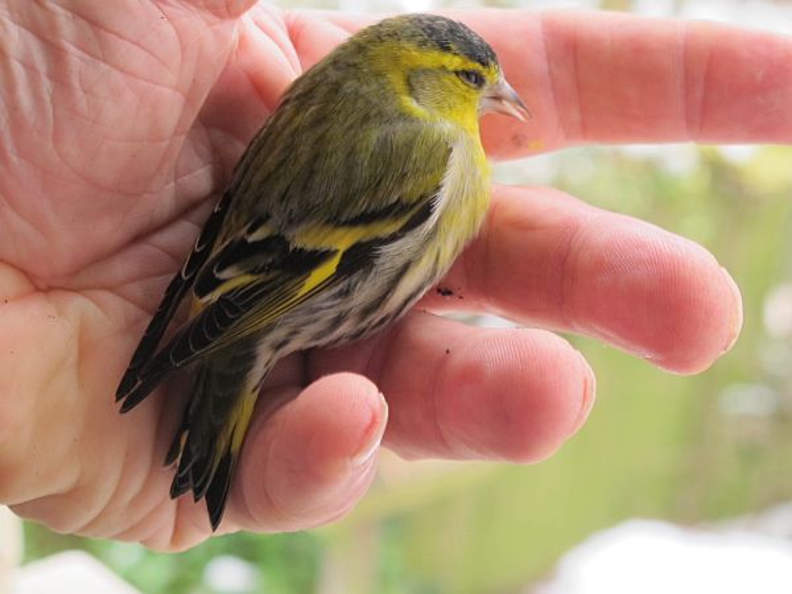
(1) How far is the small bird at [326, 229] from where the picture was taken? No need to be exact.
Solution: 10 inches
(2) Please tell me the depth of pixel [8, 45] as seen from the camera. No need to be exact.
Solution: 9 inches
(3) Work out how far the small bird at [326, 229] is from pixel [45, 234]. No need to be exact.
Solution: 2 inches
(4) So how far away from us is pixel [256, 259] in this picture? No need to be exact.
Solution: 10 inches
